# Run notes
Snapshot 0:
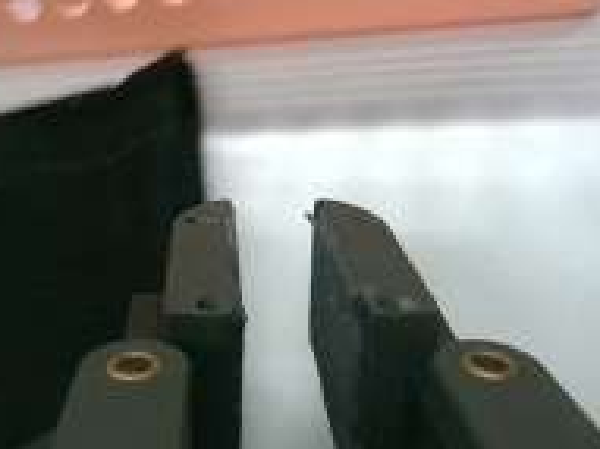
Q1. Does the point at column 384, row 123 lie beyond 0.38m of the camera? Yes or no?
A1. no

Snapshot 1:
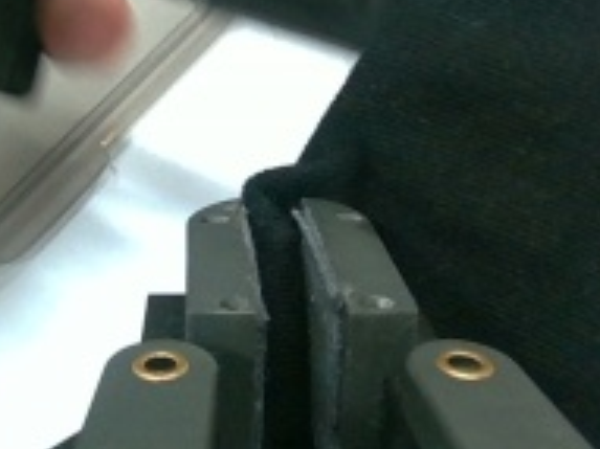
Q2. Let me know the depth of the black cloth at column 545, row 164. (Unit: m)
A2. 0.093

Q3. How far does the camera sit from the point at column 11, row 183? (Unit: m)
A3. 0.183

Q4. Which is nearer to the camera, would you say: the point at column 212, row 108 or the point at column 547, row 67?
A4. point at column 547, row 67

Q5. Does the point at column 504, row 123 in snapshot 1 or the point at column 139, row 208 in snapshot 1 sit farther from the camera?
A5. point at column 139, row 208 in snapshot 1

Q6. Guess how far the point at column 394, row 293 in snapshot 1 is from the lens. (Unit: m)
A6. 0.078

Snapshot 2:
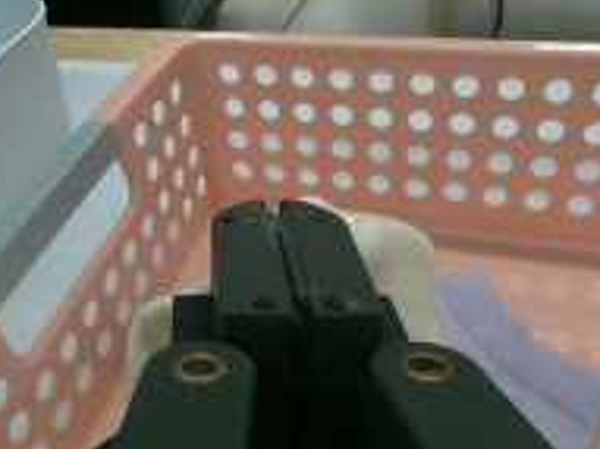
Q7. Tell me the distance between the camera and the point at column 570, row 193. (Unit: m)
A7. 0.266

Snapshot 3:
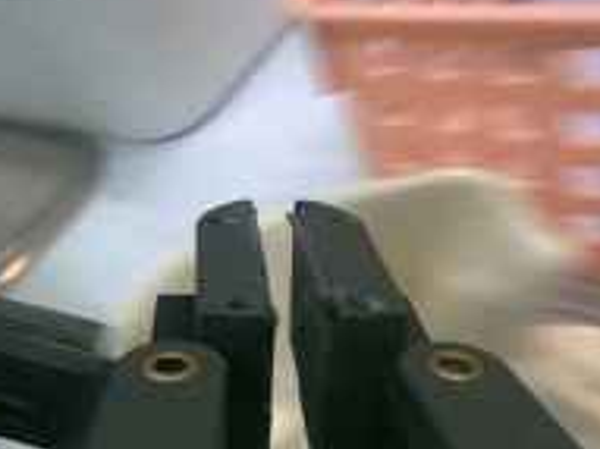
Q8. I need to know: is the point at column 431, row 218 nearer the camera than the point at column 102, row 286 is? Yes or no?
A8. yes

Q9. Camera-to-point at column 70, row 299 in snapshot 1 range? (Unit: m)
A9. 0.159

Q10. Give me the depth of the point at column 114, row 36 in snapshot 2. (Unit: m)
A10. 0.514

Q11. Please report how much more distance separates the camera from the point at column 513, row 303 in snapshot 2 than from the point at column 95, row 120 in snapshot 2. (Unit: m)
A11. 0.035

